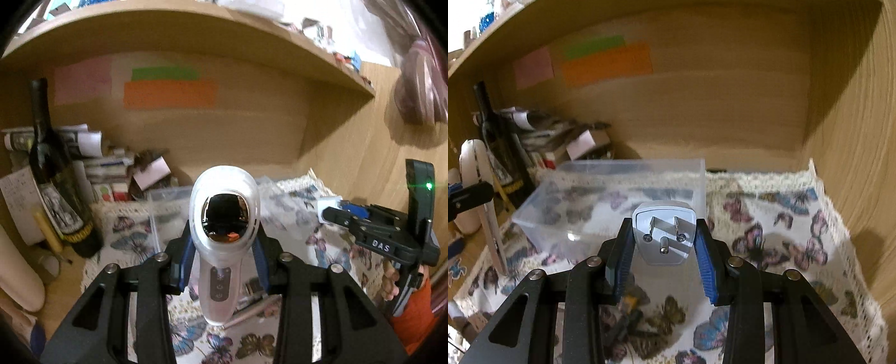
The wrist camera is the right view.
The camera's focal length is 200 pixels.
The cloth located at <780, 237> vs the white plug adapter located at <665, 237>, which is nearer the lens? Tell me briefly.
Should be the white plug adapter.
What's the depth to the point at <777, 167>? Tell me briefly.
Depth: 0.398 meters.
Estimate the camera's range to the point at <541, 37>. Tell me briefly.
It's roughly 0.272 meters from the lens.
